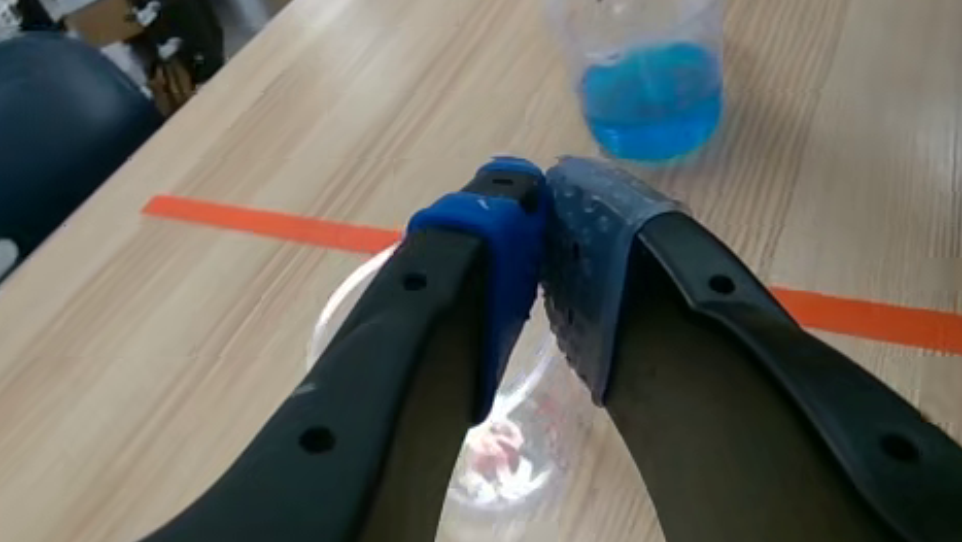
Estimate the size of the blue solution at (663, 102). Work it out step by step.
Real size ≈ 7.2 cm
Edges: (585, 114), (722, 94)
Apparent size = √((722 - 585)² + (114 - 94)²) = 138 px
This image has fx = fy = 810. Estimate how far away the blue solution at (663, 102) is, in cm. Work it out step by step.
Distance = focal length × real size / apparent size = 810 × 7.2 / 138 = 42.3 cm
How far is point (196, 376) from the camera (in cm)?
42.4
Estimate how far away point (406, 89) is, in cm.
57.7
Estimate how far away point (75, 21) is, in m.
2.18
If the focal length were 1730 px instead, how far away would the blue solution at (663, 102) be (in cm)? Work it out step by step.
Distance = focal length × real size / apparent size = 1730 × 7.2 / 138 = 90.3 cm
